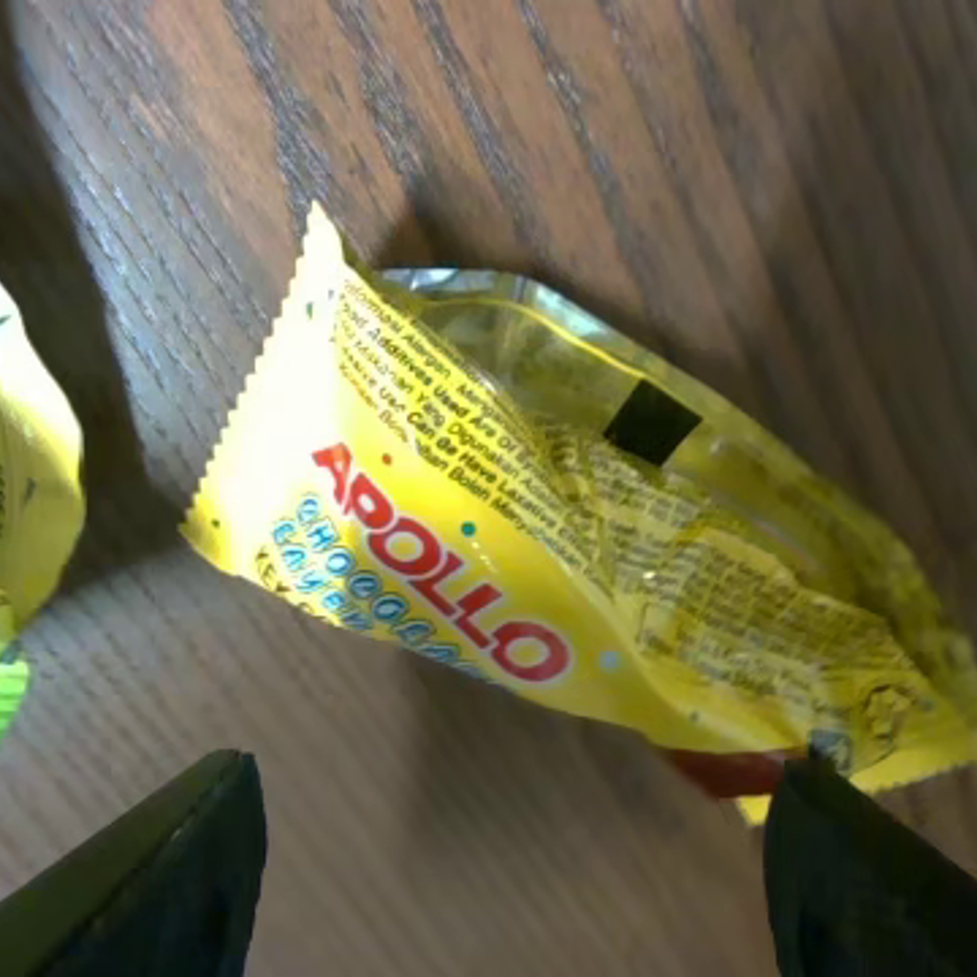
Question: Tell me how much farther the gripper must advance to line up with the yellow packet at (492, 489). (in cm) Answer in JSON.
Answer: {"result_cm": 1.5}

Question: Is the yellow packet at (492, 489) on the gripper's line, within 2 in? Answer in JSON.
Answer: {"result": true}

